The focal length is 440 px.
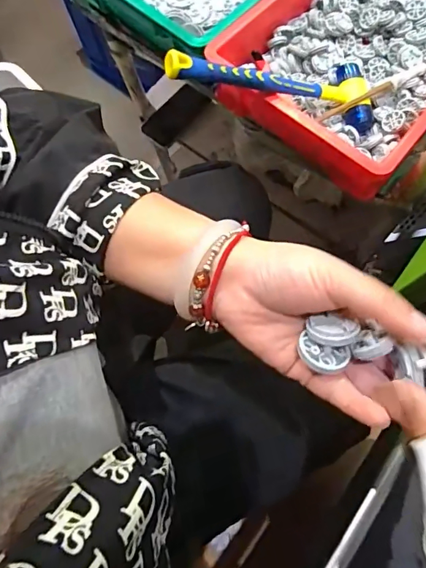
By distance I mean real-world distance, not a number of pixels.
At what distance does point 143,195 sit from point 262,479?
0.988 feet

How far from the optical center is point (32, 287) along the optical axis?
0.24 metres

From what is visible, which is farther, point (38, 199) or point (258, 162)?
point (258, 162)

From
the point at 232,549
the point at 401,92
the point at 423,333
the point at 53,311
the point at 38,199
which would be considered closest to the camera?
the point at 423,333

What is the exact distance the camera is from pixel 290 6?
1.791ft

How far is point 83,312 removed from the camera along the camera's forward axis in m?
0.27

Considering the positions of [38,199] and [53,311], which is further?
[38,199]

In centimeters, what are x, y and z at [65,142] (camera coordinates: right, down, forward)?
(-9.7, -9.9, 29.8)

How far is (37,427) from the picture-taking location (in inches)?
9.12

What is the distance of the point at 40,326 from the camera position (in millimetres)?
239

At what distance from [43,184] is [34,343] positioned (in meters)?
0.11

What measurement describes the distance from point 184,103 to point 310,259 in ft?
2.40

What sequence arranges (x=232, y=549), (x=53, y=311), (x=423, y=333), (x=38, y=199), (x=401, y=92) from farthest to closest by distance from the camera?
(x=232, y=549), (x=401, y=92), (x=38, y=199), (x=53, y=311), (x=423, y=333)

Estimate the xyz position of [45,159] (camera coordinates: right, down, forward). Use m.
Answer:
(-0.106, -0.084, 0.291)

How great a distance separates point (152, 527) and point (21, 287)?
127 millimetres

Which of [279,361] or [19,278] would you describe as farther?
[279,361]

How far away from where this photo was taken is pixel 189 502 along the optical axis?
1.504 ft

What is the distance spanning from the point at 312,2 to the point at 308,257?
1.707ft

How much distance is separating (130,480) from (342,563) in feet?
0.67

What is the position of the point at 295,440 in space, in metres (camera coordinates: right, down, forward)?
(0.085, 0.143, 0.454)

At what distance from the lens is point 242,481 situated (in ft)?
1.50

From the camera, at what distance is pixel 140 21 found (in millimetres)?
554

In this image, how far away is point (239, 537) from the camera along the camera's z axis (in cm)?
82.6
